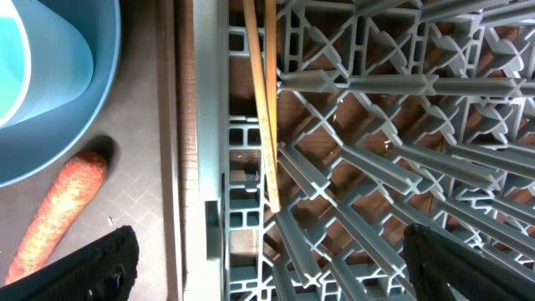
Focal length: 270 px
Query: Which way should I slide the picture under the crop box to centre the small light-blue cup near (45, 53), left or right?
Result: Right.
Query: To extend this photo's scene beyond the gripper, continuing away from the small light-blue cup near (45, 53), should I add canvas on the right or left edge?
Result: Right.
